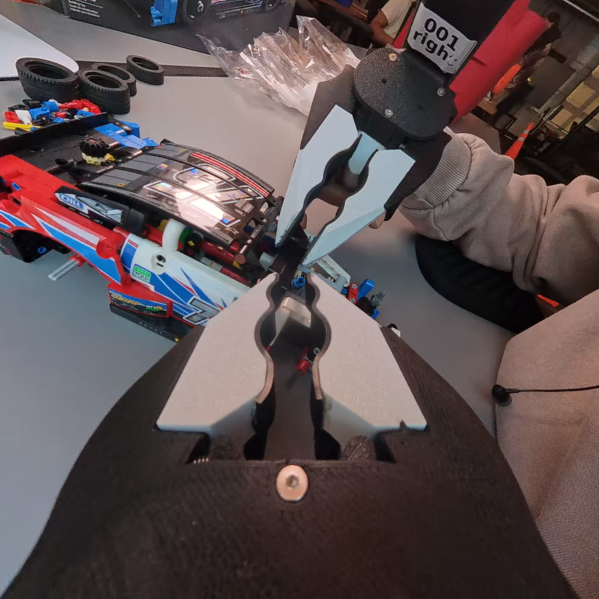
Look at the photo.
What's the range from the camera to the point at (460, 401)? 7.1 cm
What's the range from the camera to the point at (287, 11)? 51.9 cm
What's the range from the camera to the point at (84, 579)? 3.8 cm
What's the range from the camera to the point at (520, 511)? 5.1 cm
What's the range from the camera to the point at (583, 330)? 21.8 cm
